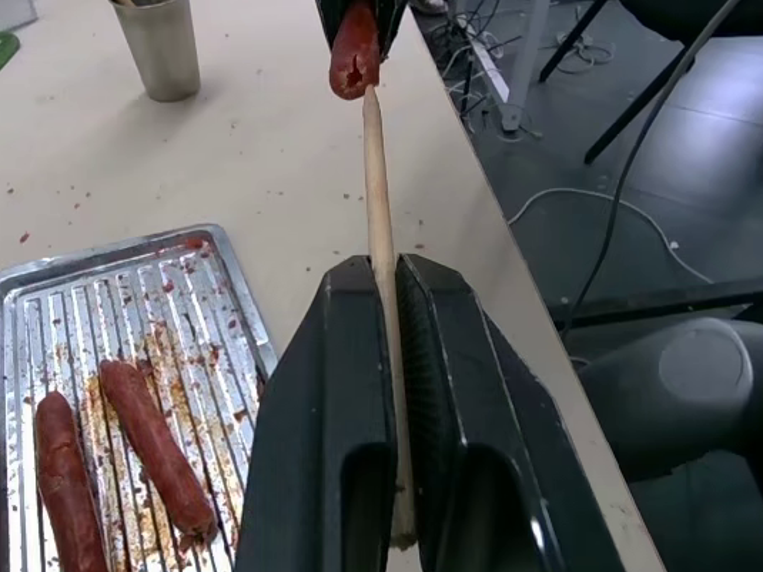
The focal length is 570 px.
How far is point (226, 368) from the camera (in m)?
0.285
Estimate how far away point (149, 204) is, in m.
0.388
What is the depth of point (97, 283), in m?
0.328
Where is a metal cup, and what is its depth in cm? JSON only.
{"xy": [160, 36], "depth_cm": 44.7}
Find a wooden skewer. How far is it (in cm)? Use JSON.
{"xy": [377, 210], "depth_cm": 10.7}
